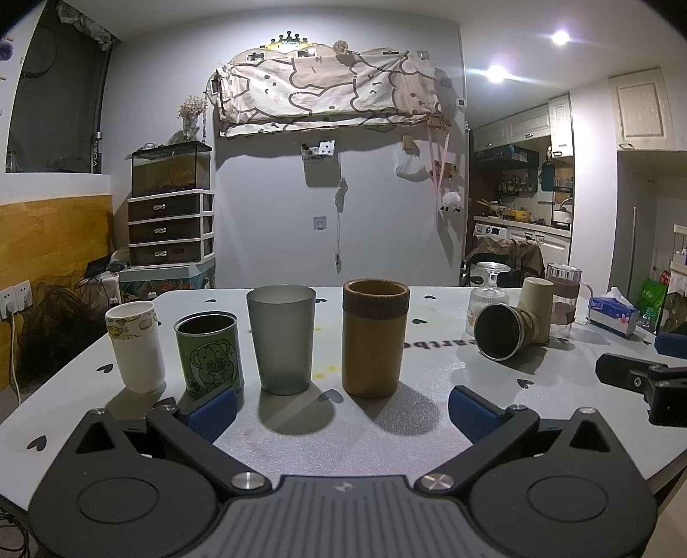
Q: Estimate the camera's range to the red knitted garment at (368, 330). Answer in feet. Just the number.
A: not in this picture
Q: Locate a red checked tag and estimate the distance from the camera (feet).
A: not found
Q: Looking at this photo, what's the depth of the point at (289, 159) in feet? Just the number.
A: 4.0
Q: Which is further into the scene, the point at (518, 84) or the point at (308, 346)?
A: point at (518, 84)
Q: depth from camera for the white cup at (135, 345)
Answer in feet. Just the number.
A: 1.0
